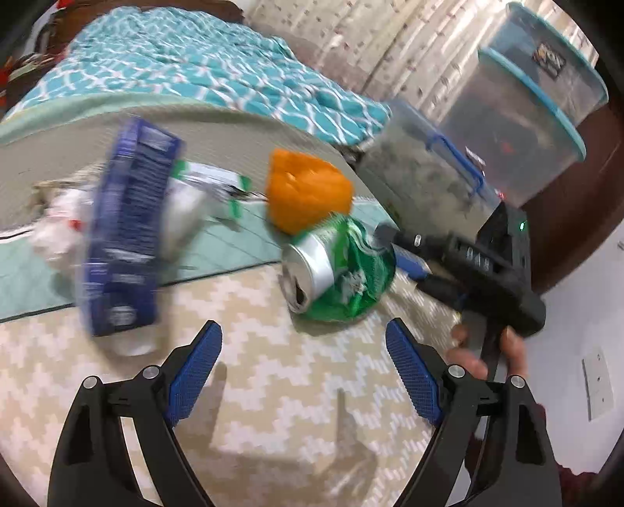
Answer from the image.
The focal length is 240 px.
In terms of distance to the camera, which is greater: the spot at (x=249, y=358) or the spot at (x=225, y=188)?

spot at (x=225, y=188)

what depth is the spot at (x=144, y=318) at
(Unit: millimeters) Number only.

98

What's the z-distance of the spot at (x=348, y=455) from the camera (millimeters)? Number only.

135

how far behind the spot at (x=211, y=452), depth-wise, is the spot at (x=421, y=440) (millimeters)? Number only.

64

